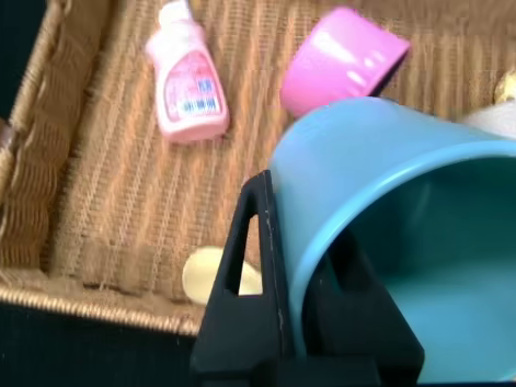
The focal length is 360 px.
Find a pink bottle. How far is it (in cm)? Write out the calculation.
Pixel: (186, 76)
Endpoints: (155, 77), (214, 65)
Apparent size = sqrt((214 - 155)^2 + (77 - 65)^2) = 60 px
True size: about 4.7 cm
Depth = focal length * true size / apparent size = 360 * 4.7 / 60 = 28.2 cm
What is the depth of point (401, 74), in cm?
31.3
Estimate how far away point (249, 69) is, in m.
0.307
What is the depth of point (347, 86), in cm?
22.0
